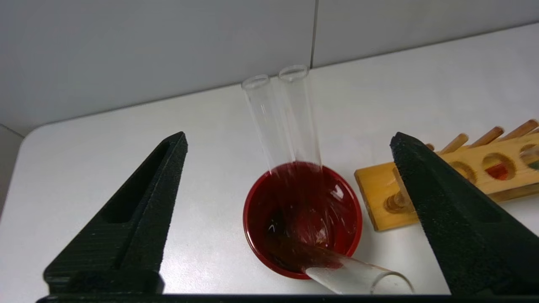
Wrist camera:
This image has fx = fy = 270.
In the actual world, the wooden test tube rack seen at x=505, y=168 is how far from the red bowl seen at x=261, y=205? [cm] 18.6cm.
